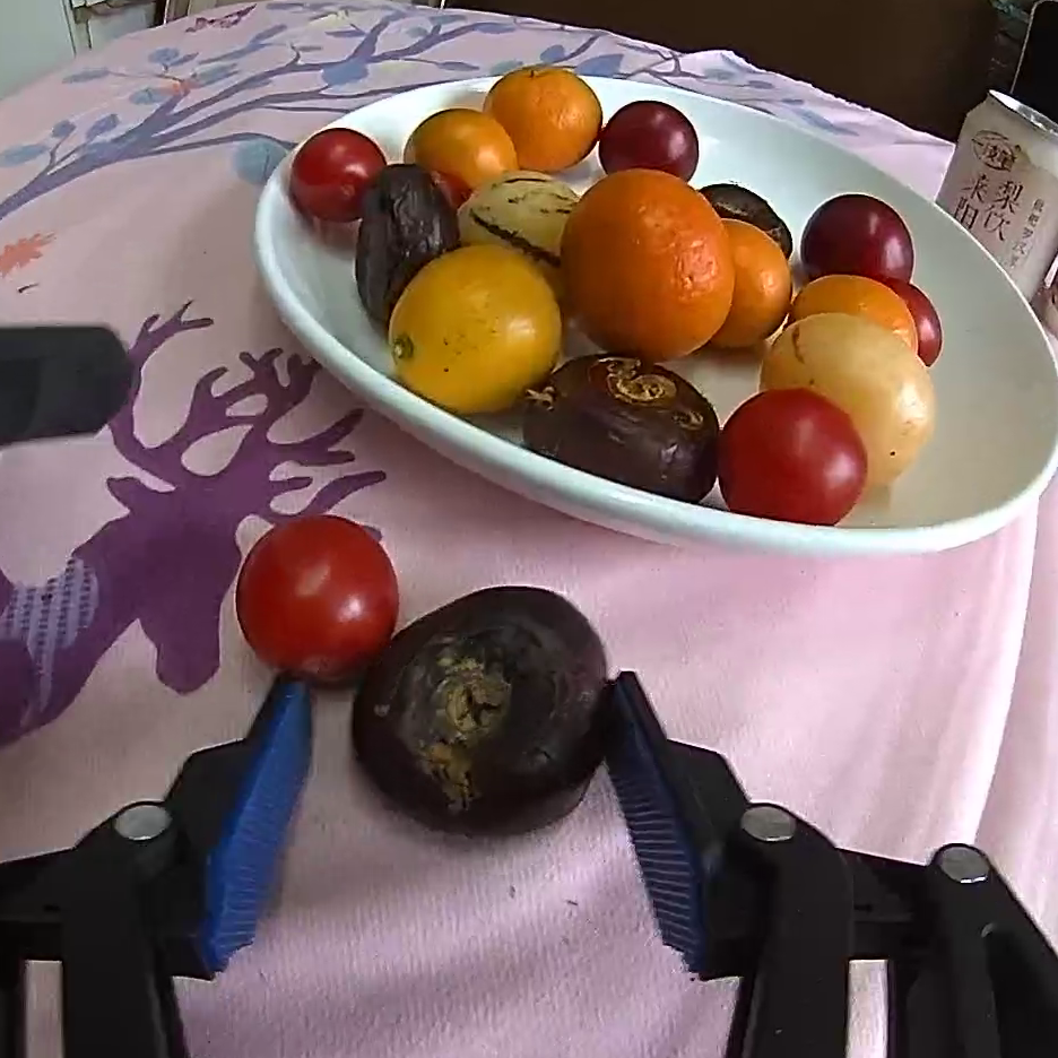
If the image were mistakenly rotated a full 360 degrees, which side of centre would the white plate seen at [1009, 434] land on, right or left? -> Right
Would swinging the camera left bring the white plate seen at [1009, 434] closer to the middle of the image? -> No
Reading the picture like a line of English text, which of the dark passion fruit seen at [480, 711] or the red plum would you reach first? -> The red plum
